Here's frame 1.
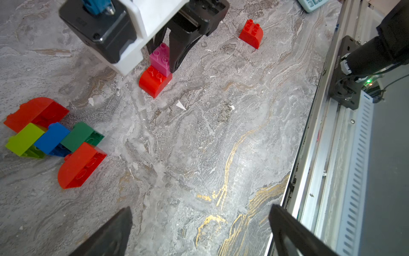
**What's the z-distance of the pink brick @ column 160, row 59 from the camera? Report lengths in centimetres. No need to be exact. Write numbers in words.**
Twenty centimetres

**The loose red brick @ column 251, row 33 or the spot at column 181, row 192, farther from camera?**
The loose red brick @ column 251, row 33

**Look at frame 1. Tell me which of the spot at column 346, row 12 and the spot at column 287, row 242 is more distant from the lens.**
The spot at column 346, row 12

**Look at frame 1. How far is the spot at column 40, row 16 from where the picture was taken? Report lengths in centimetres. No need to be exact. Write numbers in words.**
Twenty-three centimetres

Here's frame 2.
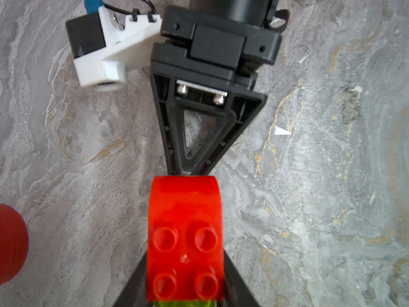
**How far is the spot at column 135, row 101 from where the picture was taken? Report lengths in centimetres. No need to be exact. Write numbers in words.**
Twenty centimetres

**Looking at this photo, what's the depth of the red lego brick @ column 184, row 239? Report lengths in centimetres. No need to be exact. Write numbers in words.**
Seven centimetres

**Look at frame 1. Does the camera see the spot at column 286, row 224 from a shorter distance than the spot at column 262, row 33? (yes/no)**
Yes

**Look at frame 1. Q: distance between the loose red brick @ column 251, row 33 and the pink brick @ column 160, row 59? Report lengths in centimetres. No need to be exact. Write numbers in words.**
Twenty centimetres

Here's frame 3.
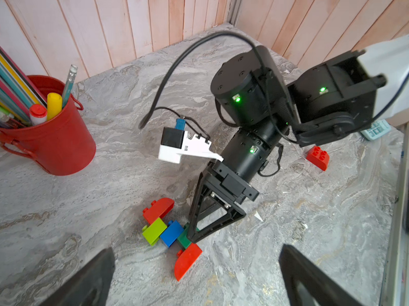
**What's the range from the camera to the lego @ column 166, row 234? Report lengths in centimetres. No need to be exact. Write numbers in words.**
Twenty-four centimetres

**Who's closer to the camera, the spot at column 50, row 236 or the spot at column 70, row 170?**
The spot at column 50, row 236

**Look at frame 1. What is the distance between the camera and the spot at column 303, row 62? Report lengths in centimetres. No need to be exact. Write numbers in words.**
Thirty-three centimetres

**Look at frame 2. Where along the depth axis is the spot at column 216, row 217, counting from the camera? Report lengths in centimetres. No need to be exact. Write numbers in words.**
Eight centimetres

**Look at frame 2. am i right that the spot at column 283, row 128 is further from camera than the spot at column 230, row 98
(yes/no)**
Yes

